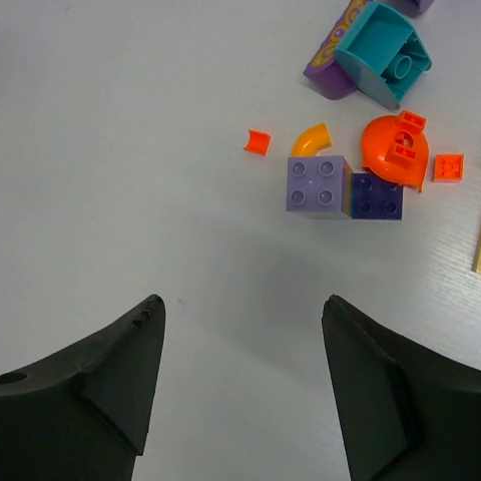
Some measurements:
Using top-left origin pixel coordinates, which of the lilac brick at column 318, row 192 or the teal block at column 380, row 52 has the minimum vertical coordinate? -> The teal block
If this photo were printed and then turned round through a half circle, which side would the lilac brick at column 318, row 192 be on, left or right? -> Left
